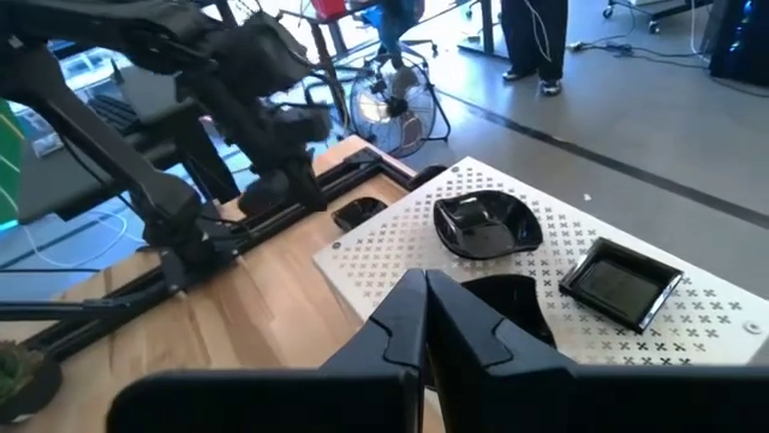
What would you say the width of the black dish near <487, 226> is? Round it. Don't use digits.
nine centimetres
